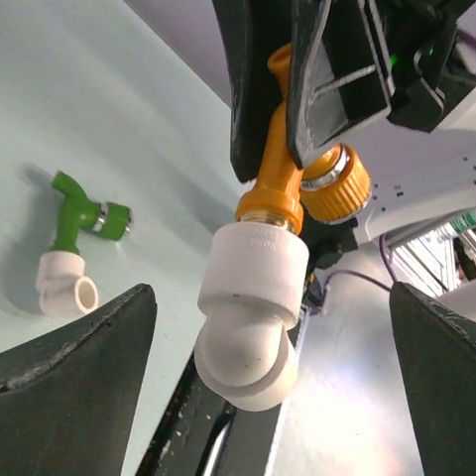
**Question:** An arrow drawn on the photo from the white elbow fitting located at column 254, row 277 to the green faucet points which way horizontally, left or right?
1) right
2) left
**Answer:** 2

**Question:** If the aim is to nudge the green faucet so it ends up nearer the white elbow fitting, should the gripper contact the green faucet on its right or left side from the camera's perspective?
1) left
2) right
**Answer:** 1

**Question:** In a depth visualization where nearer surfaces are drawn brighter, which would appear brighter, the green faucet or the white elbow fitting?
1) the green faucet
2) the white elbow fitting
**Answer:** 2

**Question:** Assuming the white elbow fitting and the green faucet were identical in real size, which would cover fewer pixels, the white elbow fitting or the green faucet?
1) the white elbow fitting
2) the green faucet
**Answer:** 2

